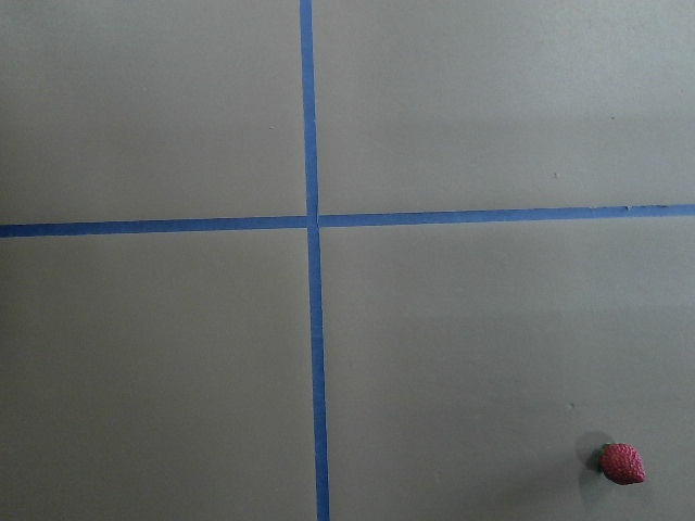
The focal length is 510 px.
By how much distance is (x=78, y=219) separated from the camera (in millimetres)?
403

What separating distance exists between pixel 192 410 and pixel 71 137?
241mm

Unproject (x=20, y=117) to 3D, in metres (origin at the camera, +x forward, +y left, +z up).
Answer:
(0.406, 0.265, 0.118)

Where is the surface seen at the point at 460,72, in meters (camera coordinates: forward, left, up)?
(0.426, -0.095, 0.161)

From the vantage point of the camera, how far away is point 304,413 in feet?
1.32

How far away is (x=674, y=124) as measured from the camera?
43.3 cm

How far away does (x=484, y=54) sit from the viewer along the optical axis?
427mm

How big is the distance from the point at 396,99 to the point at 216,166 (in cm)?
15.9

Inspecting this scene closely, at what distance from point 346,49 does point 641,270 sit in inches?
12.16

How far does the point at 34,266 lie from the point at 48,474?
6.42 inches

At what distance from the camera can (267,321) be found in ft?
1.33

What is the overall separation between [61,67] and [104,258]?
16.1 centimetres

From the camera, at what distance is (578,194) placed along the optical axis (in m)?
0.42

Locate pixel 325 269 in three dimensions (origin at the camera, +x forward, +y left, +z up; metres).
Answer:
(0.411, 0.019, -0.005)

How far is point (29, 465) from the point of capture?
39.0cm

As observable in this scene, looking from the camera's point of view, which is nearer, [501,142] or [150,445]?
[150,445]

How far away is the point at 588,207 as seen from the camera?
1.393ft

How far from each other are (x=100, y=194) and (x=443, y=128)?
11.22 inches

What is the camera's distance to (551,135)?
42.7 centimetres
